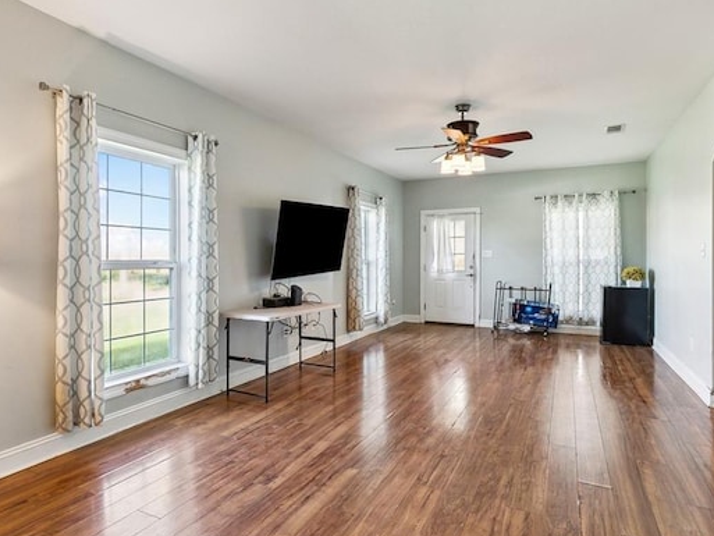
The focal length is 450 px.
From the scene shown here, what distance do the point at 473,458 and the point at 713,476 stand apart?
129 cm

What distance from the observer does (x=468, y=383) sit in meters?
4.41

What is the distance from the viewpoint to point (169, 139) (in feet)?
11.6

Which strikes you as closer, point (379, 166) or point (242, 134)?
point (242, 134)

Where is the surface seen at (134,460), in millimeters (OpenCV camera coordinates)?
(-1362, 1174, 2747)

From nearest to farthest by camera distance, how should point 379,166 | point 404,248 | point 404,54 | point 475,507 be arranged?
point 475,507 < point 404,54 < point 379,166 < point 404,248

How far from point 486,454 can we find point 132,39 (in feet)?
11.7

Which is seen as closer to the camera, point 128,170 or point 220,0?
point 220,0

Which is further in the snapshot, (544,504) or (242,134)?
(242,134)

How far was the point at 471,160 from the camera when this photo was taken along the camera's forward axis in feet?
14.5

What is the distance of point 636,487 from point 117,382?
10.8ft

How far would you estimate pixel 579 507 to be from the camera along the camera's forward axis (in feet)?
7.31

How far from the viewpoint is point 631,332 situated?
6.17 metres

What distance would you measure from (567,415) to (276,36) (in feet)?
11.4

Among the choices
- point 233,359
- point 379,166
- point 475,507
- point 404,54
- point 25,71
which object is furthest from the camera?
point 379,166

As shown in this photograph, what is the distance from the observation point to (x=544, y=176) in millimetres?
7405

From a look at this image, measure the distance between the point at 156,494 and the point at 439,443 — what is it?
1719mm

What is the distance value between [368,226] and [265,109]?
10.2ft

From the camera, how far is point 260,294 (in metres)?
4.63

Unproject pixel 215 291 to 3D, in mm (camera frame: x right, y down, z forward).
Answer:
(-1201, 200, 3807)

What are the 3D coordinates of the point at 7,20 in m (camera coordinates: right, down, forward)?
(-1.98, -1.40, 2.54)

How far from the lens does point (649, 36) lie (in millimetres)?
2959

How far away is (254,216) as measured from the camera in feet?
14.8
